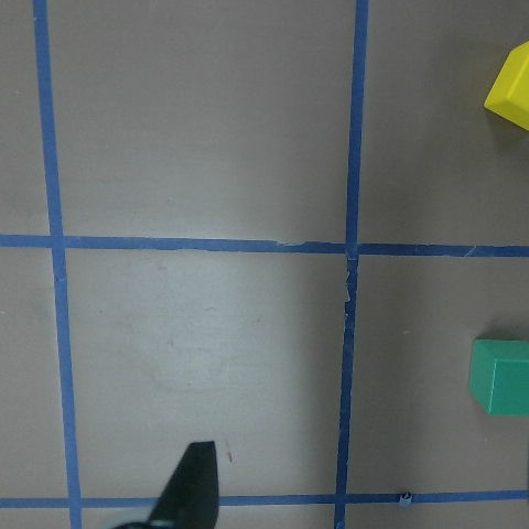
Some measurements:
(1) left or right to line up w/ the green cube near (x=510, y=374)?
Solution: right
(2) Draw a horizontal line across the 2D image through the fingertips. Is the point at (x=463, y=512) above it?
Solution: no
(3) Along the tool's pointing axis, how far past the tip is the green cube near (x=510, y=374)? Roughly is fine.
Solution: 25 centimeters
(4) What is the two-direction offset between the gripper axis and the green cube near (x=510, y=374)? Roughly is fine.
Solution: right 13 centimeters and down 6 centimeters
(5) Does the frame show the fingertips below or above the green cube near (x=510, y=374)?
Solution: below
